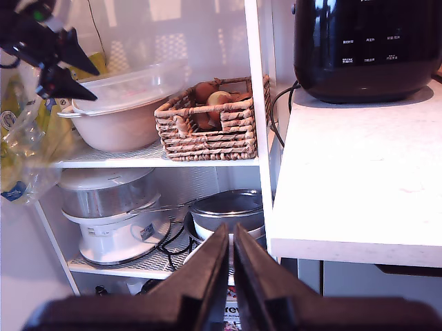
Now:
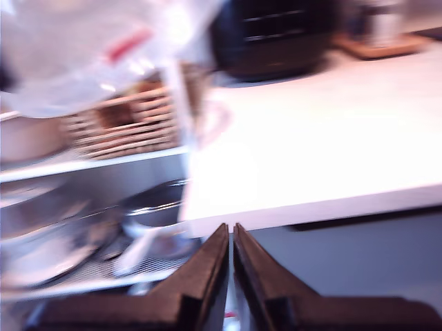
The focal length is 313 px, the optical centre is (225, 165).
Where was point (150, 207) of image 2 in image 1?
[216, 212]
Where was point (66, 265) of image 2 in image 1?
[133, 252]
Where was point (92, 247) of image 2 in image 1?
[157, 239]
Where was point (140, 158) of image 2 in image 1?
[214, 165]
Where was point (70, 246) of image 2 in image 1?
[139, 235]
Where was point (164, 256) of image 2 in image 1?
hidden
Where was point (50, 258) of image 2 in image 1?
[121, 243]
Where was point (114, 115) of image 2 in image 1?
[196, 122]
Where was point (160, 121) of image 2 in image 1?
[239, 132]
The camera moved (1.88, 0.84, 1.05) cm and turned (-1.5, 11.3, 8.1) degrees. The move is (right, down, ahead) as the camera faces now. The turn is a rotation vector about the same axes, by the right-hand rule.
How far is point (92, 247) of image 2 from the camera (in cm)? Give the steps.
In image 1: (157, 239)
Lens distortion: small
With the camera's turn undone = (157, 239) rotated by (1.5, -11.3, -8.1) degrees = (101, 249)
Shift in x = 101 − 92 = 9 px, too small to triangulate
Estimated depth ≈ 85.5 cm
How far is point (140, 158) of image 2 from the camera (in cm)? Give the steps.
In image 1: (214, 165)
Lens distortion: small
With the camera's turn undone = (214, 165) rotated by (1.5, -11.3, -8.1) degrees = (151, 163)
Shift in x = 151 − 140 = 11 px
Pixels from centre = 151 − 225 = -74 px
Depth = (focal length × move right − pixels from centre × move ahead) / shift = (313 × 1.88 − (-74) × 1.05) / 11 = (588.44 − (-77.7)) / 11 = 666.14 / 11 = 60.6 cm
